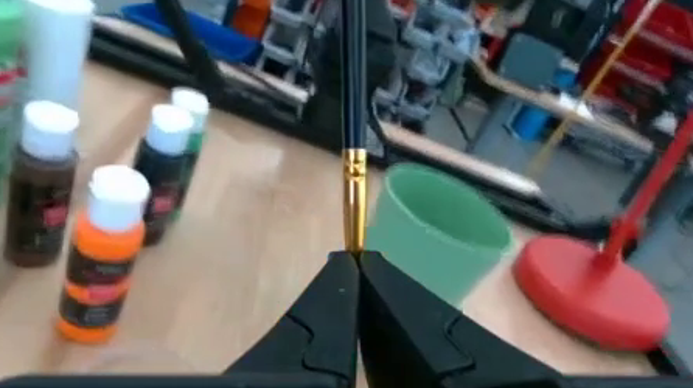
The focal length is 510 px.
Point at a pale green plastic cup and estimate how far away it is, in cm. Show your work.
Pixel: (431, 238)
Edges: (381, 193), (491, 266)
Apparent size = √((491 - 381)² + (266 - 193)²) = 132 px
Physical size ≈ 7.3 cm
Depth = focal length × physical size / apparent size = 510 × 7.3 / 132 = 28.2 cm
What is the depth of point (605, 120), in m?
2.130
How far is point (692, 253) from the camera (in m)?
3.334
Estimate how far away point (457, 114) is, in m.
3.685
